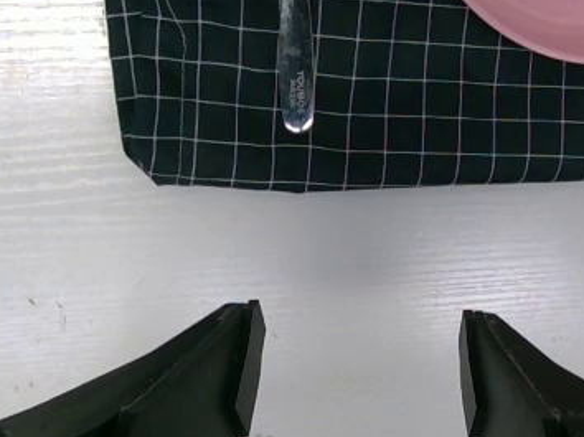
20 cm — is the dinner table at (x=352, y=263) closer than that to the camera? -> No.
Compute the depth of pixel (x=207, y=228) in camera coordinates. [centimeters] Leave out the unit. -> 31
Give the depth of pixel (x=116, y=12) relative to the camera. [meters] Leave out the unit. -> 0.27
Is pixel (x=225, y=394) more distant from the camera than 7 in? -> No.
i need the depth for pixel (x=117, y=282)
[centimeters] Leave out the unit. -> 31
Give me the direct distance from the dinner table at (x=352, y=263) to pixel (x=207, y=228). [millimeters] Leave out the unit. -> 71
